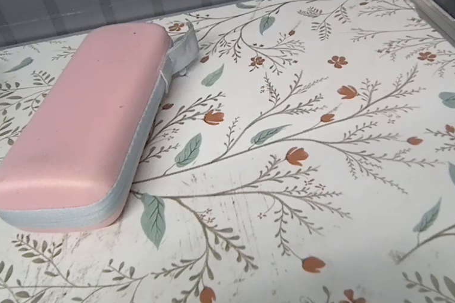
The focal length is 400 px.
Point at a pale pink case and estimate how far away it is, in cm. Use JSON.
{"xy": [64, 176], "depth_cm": 22.4}
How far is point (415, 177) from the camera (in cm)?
25.9
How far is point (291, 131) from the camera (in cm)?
29.9
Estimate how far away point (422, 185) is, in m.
0.26
